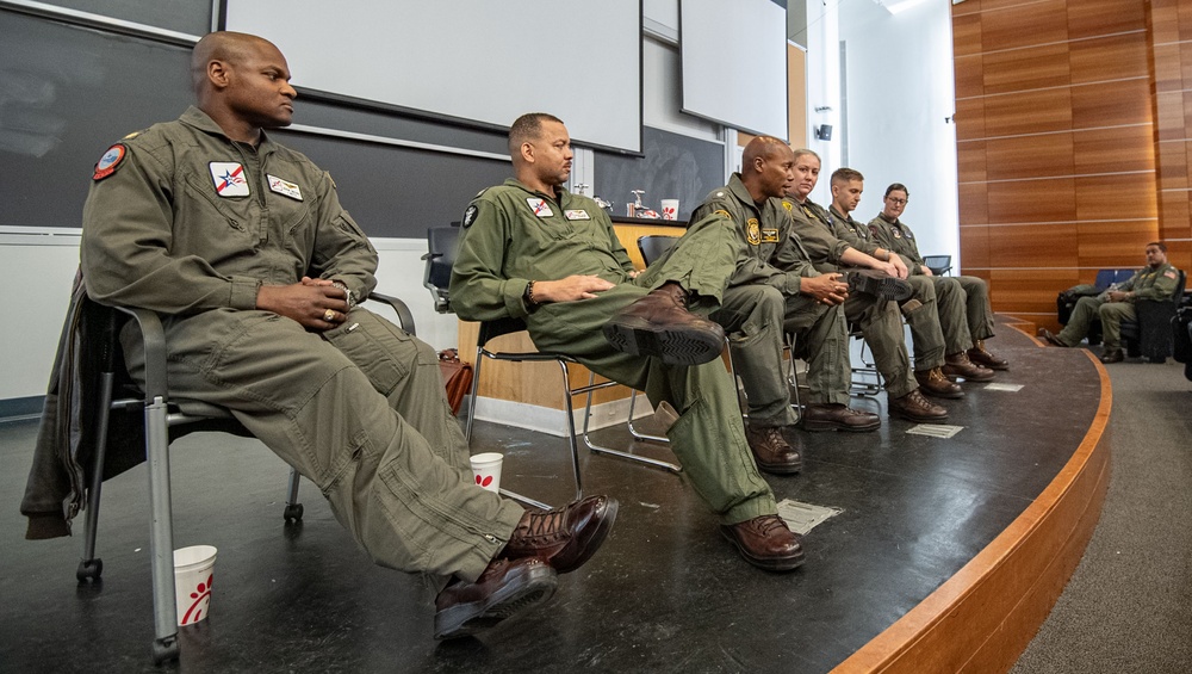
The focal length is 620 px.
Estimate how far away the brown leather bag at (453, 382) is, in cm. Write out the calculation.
Opposite edges: (442, 350), (458, 413)
Actual size ≈ 23.5 cm
Size in the image = √((458 - 442)² + (413 - 350)²) = 65 px
Distance = focal length × actual size / size in the image = 620 × 23.5 / 65 = 224.2 cm
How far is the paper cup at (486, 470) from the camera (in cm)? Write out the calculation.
Opposite edges: (495, 452), (495, 493)
Actual size ≈ 9.9 cm
Size in the image = 493 - 452 = 41 px
Distance = focal length × actual size / size in the image = 620 × 9.9 / 41 = 149.7 cm
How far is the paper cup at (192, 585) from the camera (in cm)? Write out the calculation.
Opposite edges: (193, 545), (193, 625)
Actual size ≈ 12.9 cm
Size in the image = 625 - 545 = 80 px
Distance = focal length × actual size / size in the image = 620 × 12.9 / 80 = 100.0 cm
